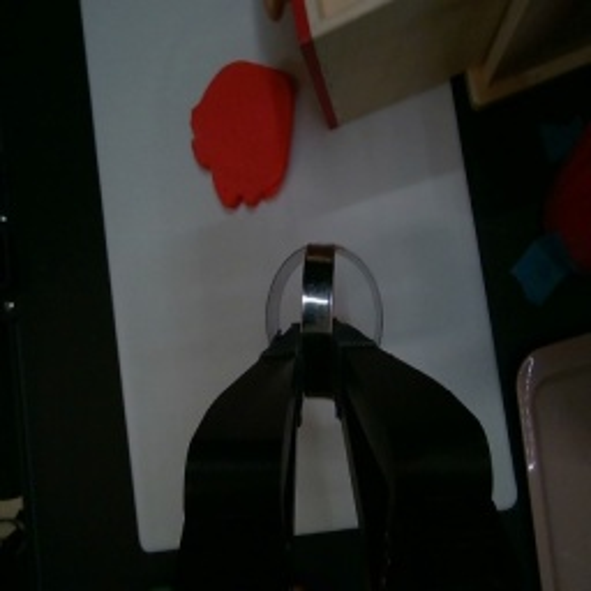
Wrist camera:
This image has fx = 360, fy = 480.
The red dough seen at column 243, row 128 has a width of 0.069 metres.
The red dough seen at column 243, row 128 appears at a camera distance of 0.236 metres.
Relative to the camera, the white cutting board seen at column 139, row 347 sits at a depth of 0.252 metres.
